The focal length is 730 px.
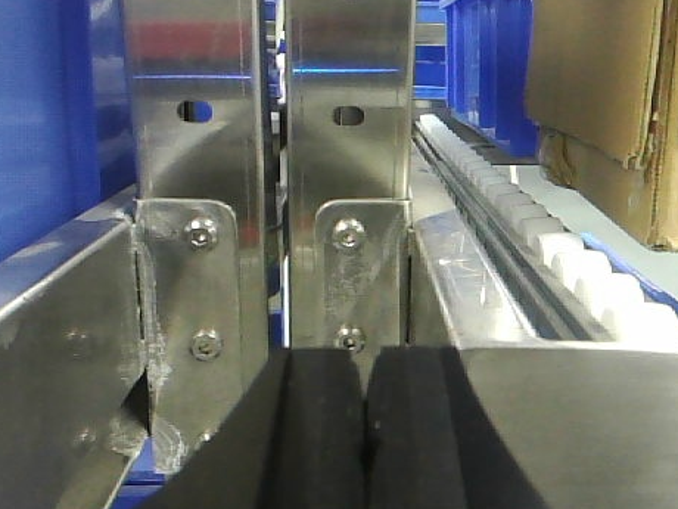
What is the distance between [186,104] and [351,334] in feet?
0.35

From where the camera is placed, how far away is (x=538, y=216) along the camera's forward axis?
0.46 m

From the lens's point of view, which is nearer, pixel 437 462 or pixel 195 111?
pixel 437 462

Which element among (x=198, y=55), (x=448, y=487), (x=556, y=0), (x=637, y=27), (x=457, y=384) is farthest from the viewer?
(x=556, y=0)

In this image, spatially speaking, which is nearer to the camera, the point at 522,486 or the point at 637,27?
the point at 522,486

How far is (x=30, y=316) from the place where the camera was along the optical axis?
0.632 feet

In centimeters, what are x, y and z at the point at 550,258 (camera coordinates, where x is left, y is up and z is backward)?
(-11.4, -0.2, -39.5)

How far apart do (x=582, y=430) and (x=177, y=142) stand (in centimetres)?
17.8

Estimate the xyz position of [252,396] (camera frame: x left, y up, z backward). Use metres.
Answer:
(0.011, -0.017, -0.093)

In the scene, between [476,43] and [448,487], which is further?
[476,43]

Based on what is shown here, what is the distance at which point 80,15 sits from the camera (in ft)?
0.99

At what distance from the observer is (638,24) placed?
330 mm

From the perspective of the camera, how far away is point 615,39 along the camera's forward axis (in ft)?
1.18

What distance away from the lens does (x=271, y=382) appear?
9.6 cm

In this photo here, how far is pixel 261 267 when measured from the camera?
28.1 centimetres

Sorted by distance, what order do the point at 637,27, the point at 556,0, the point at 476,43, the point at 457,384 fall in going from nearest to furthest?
the point at 457,384, the point at 637,27, the point at 556,0, the point at 476,43

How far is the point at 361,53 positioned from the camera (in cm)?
25.3

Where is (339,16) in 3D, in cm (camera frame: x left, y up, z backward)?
(0.0, 8.3, -24.9)

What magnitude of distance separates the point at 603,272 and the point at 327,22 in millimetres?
209

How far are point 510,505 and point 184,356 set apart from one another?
0.23 meters

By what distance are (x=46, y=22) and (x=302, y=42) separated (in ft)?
0.34

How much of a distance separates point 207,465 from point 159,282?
0.21 metres

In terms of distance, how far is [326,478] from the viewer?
0.08 metres
